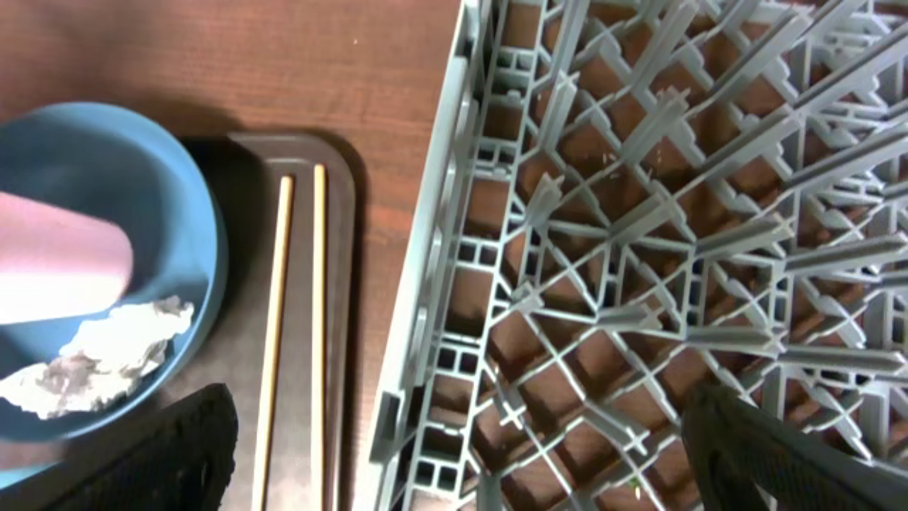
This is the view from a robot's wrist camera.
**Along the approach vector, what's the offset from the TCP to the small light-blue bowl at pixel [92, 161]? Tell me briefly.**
23.7 centimetres forward.

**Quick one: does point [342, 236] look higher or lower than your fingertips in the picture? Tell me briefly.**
In the picture, point [342, 236] appears higher than the fingertips.

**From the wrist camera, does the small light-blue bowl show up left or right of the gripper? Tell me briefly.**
Confirmed: left.

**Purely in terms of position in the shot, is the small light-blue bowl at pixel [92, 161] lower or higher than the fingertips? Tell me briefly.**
The small light-blue bowl at pixel [92, 161] is higher in the shot.

